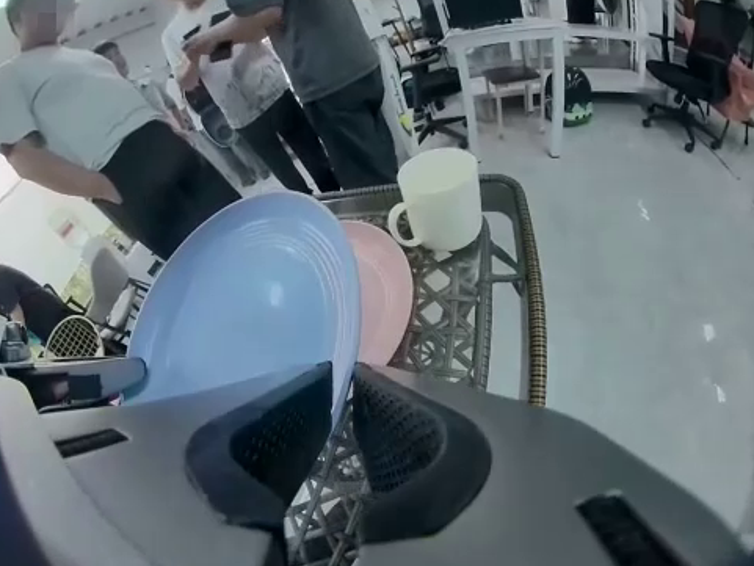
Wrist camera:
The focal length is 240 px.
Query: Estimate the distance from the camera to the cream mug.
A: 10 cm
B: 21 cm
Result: B
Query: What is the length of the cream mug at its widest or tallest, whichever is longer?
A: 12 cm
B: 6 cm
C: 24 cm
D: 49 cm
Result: A
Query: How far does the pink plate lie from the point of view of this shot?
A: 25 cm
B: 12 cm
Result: A
